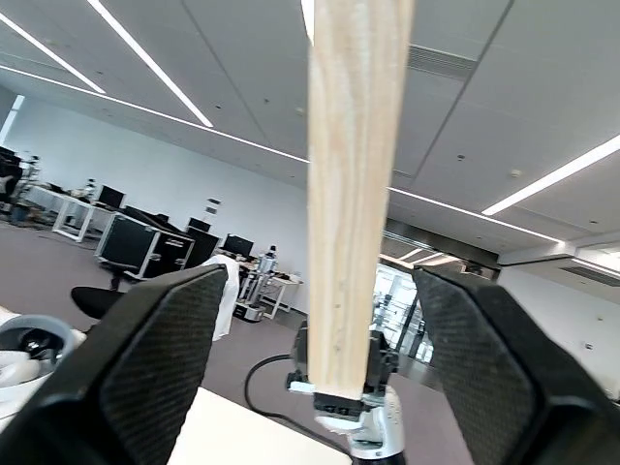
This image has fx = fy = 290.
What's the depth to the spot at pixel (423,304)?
~9.0 cm.
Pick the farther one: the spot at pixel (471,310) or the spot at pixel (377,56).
The spot at pixel (377,56).
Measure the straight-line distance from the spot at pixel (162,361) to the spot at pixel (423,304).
~7.1 cm.
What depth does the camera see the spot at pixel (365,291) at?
~14.8 cm.
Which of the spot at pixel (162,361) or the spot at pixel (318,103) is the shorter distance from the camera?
The spot at pixel (162,361).
